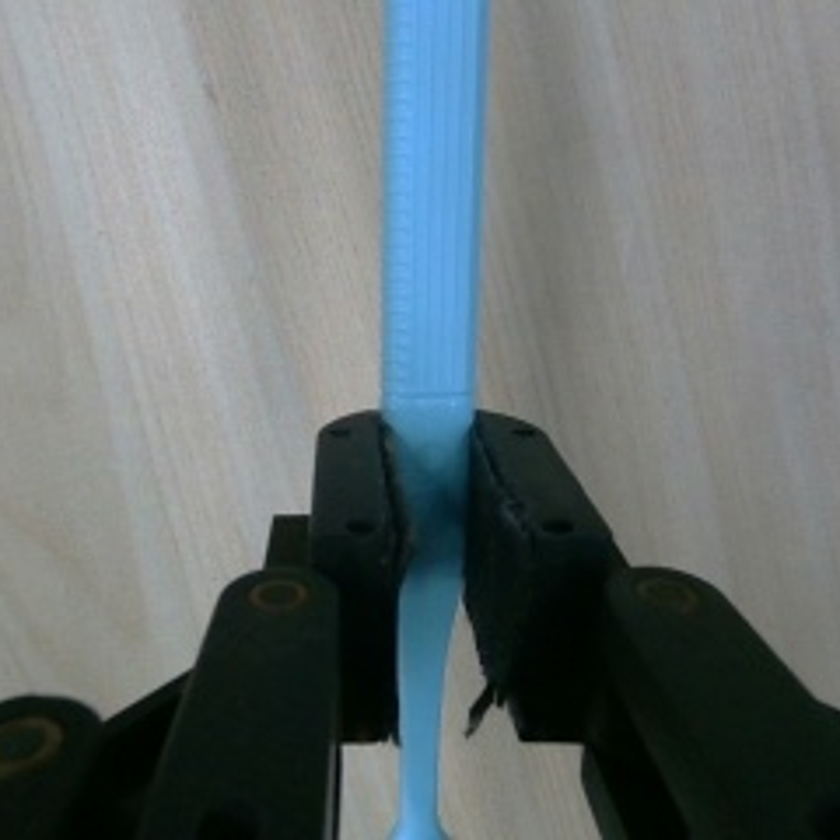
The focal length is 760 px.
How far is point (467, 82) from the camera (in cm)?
7.9
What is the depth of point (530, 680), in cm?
7.5
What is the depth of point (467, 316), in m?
0.086
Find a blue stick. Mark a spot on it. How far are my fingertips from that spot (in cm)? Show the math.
Where the fingertips would meet: pixel (428, 470), depth ≈ 11.4 cm
Blue stick: pixel (432, 225), depth ≈ 8.2 cm
Forward = object depth − fingertip depth = 8.2 − 11.4 = -3.2 cm
Right of the fingertips ≈ -0.2 cm
Down from the fingertips ≈ -2.9 cm
Distance = √(forward² + right² + down²) = √((-3.2)² + (-0.2)² + (-2.9)²) = 4.3 cm
